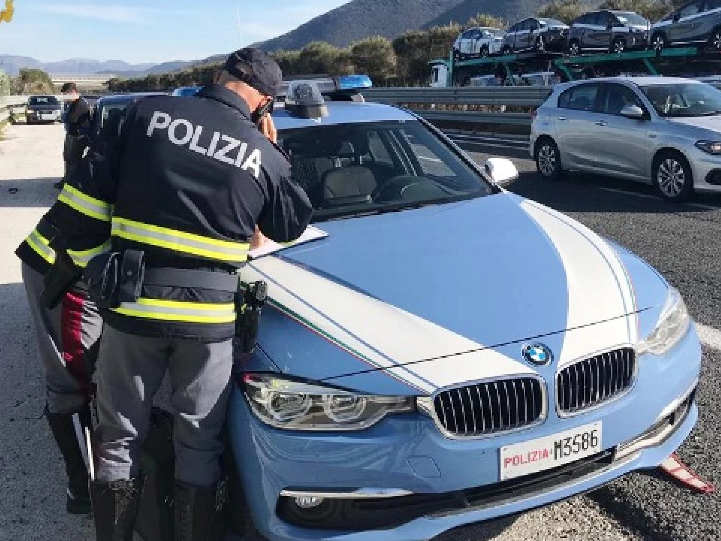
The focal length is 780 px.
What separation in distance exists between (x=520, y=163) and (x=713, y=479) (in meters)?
11.2

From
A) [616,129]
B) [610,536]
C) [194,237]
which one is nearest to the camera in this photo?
[194,237]

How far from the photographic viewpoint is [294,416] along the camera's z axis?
8.05ft

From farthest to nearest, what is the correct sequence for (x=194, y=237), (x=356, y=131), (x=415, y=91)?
(x=415, y=91), (x=356, y=131), (x=194, y=237)

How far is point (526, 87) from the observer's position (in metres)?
19.4

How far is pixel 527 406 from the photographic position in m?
2.47

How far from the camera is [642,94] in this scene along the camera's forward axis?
10.0 metres

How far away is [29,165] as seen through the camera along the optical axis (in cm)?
1683

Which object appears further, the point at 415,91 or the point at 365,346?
the point at 415,91

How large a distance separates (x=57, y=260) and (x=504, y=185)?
261 cm

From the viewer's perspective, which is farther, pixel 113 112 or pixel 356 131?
pixel 356 131

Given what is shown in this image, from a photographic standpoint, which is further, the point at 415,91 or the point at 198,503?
the point at 415,91

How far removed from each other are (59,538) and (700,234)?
645 cm

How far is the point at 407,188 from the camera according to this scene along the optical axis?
4.11 metres

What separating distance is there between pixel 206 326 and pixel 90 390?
3.60ft

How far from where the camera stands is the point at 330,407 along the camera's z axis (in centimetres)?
244

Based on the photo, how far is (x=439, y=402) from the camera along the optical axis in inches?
94.9

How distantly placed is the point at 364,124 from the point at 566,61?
68.1 ft

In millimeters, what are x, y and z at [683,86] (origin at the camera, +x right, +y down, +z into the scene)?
(4206, -2390, 9999)

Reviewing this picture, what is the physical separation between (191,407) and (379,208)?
1663 mm

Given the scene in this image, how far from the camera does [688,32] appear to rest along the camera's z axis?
2011cm

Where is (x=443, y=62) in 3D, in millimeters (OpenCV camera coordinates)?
(3459, -8605, 32309)

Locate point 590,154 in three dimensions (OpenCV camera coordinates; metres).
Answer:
(3.20, -1.62, 10.74)
